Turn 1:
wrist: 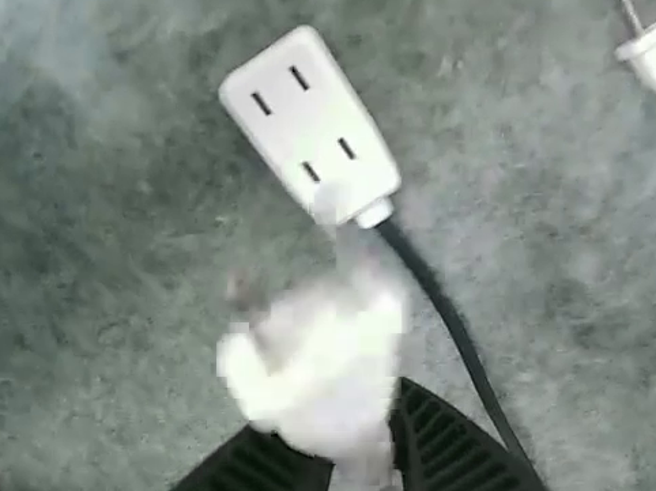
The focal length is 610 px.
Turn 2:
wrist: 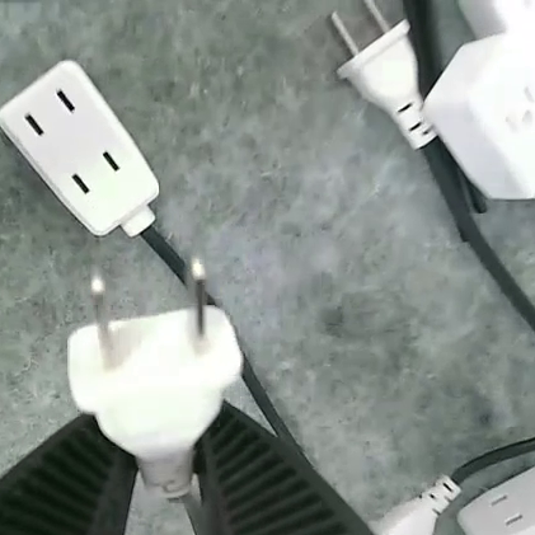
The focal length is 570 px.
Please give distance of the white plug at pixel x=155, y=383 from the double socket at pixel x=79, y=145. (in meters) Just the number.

0.097

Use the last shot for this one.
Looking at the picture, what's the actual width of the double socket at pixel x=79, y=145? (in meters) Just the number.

0.029

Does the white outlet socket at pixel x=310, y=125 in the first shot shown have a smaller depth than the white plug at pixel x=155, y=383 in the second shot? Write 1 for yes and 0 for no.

0

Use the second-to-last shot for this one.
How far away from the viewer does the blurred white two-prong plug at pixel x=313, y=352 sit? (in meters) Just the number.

0.105

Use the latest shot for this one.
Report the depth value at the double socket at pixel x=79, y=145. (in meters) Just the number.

0.173

